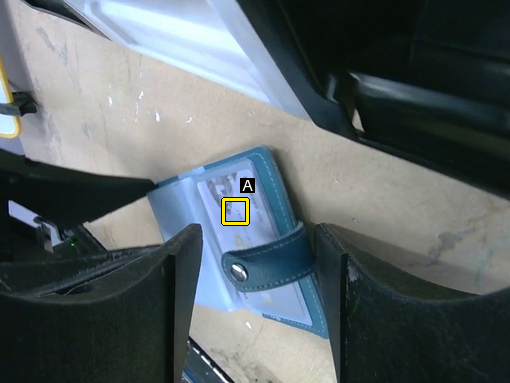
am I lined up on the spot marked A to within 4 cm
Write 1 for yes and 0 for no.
1
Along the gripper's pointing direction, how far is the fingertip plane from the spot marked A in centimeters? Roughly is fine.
2 cm
